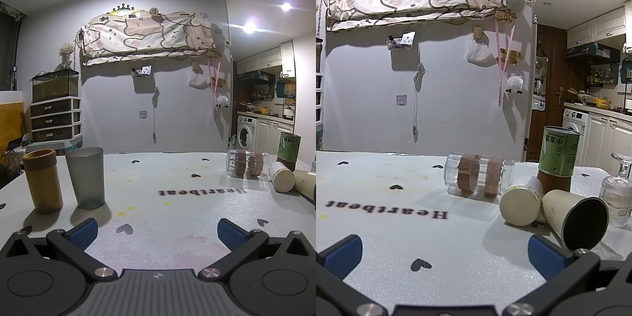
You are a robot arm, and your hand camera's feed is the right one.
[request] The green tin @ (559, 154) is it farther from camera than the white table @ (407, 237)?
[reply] yes
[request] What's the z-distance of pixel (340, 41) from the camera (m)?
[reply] 1.155 metres
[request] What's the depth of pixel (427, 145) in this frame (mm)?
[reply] 1345 millimetres
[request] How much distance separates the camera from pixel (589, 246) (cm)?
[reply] 33.0 centimetres
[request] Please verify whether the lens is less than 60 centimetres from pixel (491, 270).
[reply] yes
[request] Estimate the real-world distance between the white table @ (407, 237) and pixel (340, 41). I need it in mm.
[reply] 1272 millimetres
